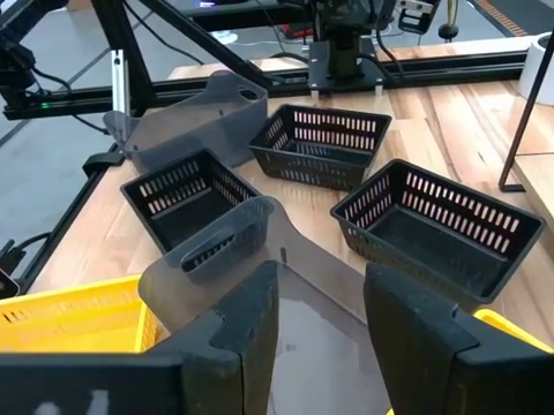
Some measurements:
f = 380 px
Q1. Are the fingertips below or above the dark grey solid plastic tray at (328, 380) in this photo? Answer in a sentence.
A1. In the photo, the fingertips are above the dark grey solid plastic tray at (328, 380).

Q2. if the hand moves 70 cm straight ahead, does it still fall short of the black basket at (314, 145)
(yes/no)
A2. no

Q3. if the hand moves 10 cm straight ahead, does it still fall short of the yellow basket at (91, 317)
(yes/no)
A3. yes

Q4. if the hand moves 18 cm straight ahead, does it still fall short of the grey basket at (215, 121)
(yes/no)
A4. yes

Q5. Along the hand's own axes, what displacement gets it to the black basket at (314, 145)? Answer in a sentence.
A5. It's 2.3 cm right, 4.4 cm down and 43.1 cm forward in the gripper's frame.

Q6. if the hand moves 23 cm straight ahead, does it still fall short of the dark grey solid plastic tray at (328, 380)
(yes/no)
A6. no

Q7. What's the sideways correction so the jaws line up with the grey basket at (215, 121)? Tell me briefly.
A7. Close to 10.2 cm left.

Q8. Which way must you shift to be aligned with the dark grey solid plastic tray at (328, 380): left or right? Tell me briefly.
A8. Confirmed: right.

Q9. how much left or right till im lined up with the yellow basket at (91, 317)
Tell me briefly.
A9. Just about 18.9 cm left.

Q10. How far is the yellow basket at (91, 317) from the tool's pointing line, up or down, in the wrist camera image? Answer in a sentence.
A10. That's 15.2 cm down, gripper frame.

